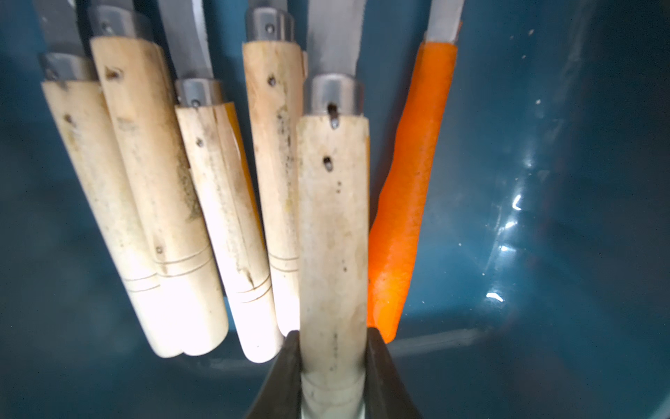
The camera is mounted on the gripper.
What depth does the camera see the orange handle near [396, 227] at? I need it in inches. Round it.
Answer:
4
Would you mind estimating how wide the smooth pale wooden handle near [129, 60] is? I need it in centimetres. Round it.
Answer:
2
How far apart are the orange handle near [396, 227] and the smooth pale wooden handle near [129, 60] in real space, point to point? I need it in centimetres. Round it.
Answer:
12
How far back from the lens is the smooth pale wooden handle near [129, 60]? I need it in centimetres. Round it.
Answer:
8
